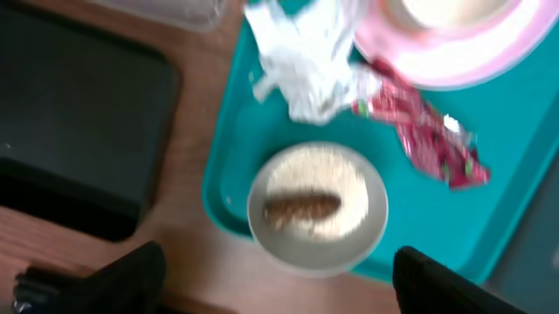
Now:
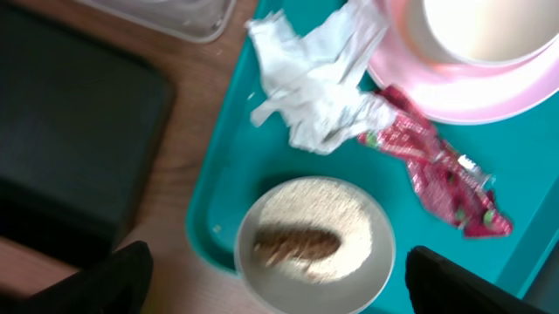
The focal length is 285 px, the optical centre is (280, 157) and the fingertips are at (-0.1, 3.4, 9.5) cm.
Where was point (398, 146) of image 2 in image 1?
[387, 112]
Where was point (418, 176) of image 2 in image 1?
[407, 139]
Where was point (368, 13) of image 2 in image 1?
out of view
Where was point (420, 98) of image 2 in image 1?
[405, 67]
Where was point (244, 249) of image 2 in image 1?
[256, 216]
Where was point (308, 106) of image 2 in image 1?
[303, 80]
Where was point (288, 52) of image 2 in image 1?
[282, 33]
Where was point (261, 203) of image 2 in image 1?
[267, 173]
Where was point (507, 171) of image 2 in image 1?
[489, 129]
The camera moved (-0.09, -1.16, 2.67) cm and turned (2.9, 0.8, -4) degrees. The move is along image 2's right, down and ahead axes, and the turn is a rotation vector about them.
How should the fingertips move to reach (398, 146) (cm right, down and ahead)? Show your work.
Same point in image 1: (387, 112)
Lens distortion: small
With the camera's turn undone = (387, 112) rotated by (-2.9, -0.8, 4) degrees = (384, 134)
Disparity in x = 384 - 398 = -14 px
Pixels from centre = 384 - 280 = 104 px
Depth = (focal length * move right - pixels from centre * move ahead) / disparity = (285 * (-0.09) - 104 * 2.67) / (-14) = (-25.65 - 277.68) / (-14) = -303.33 / (-14) = 21.7 cm
Right of the camera = (x - centre x) * depth / focal length = (398 - 280) * 21.7 / 285 = 9.0 cm
Down from the camera = (y - centre y) * depth / focal length = (146 - 157) * 21.7 / 285 = -0.8 cm
From the fingertips = (right, down, depth) - fingertips = (9.0, -0.8, 21.7) - (-0.1, 3.4, 9.5) = (9.1, -4.2, 12.2) cm
Between the fingers? no
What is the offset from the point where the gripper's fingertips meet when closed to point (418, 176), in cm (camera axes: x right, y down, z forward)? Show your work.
Same point in image 1: (407, 139)
Lens distortion: small
With the camera's turn undone = (407, 139) rotated by (-2.9, -0.8, 4) degrees = (403, 162)
Disparity in x = 403 - 418 = -15 px
Pixels from centre = 403 - 280 = 123 px
Depth = (focal length * move right - pixels from centre * move ahead) / disparity = (285 * (-0.09) - 123 * 2.67) / (-15) = (-25.65 - 328.41) / (-15) = -354.06 / (-15) = 23.6 cm
Right of the camera ≈ 11.6 cm
Down from the camera ≈ 1.6 cm
From the fingertips = (right, down, depth) - fingertips = (11.6, 1.6, 23.6) - (-0.1, 3.4, 9.5) = (11.7, -1.8, 14.1) cm
Between the fingers? no
